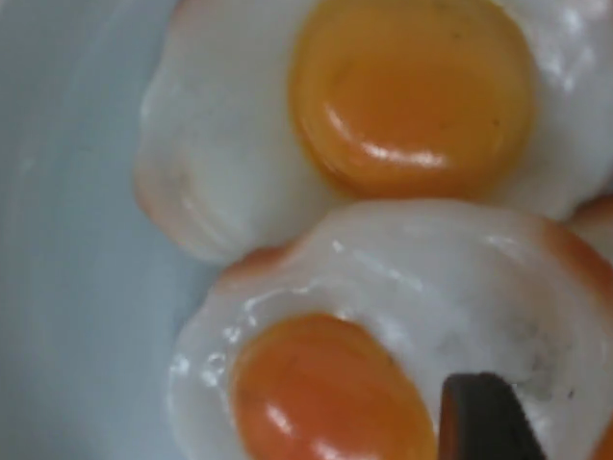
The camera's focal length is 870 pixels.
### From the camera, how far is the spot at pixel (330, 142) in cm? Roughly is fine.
Approximately 15 cm.

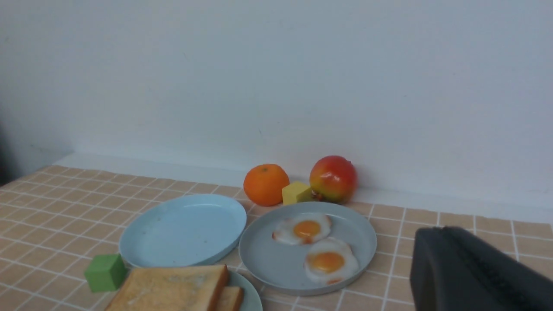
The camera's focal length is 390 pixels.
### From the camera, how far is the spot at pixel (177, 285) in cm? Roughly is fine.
Approximately 45 cm.

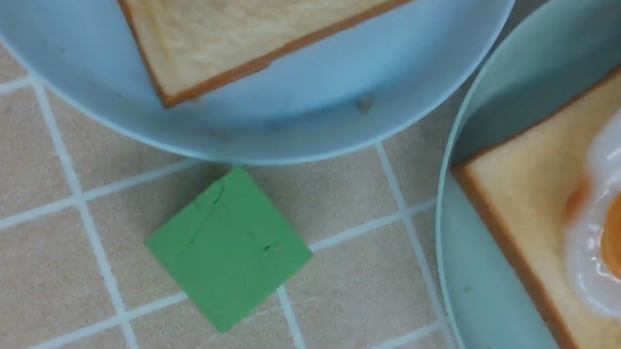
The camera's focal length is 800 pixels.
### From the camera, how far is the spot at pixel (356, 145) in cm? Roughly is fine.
Approximately 25 cm.

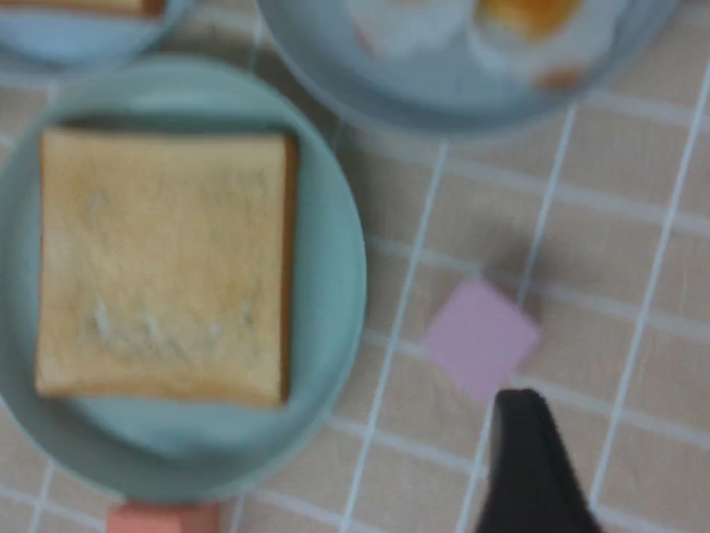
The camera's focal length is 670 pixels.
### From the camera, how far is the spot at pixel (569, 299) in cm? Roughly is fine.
Approximately 28 cm.

